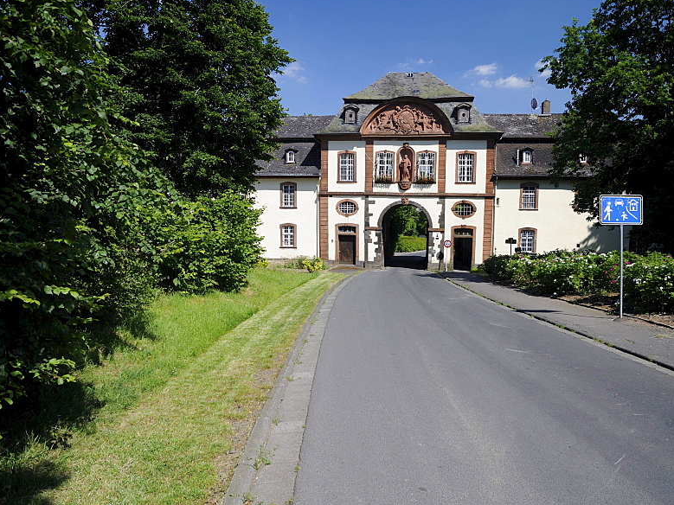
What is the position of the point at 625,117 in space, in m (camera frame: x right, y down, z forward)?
(11.83, -5.53, 19.69)

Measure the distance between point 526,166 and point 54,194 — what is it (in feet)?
125

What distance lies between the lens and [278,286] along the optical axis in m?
20.0

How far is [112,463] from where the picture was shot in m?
4.03

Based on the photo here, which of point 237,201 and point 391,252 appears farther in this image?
point 391,252

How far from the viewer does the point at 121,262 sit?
8.19 metres

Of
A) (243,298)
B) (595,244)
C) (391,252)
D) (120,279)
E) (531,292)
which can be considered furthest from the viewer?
(391,252)

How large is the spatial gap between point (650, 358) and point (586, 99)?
16.9m

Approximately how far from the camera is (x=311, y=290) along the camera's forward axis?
19582 millimetres

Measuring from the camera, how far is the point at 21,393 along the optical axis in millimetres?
3552

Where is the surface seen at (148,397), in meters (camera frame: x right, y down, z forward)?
(-2.23, 1.72, 5.78)

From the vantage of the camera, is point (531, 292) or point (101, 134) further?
point (531, 292)

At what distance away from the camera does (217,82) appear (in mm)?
16483

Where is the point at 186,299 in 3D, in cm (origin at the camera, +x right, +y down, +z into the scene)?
(-369, 116, 1200)

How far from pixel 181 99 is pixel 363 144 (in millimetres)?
24592

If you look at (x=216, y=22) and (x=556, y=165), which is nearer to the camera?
(x=216, y=22)

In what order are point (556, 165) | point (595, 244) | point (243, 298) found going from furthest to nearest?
1. point (595, 244)
2. point (556, 165)
3. point (243, 298)

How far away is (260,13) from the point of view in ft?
59.6

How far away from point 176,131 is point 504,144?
1186 inches

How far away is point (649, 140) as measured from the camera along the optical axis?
59.1 feet

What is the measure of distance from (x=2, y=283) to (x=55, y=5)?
2.12m

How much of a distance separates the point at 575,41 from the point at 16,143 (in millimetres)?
23470

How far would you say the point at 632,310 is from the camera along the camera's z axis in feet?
38.3
